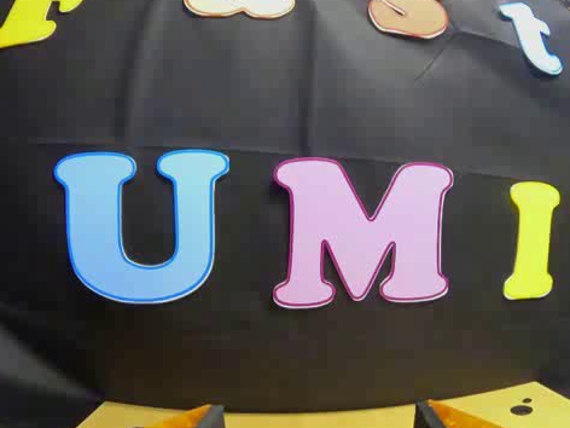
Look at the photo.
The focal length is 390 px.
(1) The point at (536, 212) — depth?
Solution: It's roughly 78 cm from the lens.
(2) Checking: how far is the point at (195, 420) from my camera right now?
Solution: The point at (195, 420) sits about 12 cm away.
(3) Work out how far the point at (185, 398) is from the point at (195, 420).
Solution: The distance is about 76 cm.
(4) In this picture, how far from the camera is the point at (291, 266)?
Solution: About 74 cm from the camera.
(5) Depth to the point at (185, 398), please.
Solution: The camera is 76 cm from the point at (185, 398).
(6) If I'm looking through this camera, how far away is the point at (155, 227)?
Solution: 71 cm, roughly.
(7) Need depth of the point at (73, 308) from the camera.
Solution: Around 70 cm.
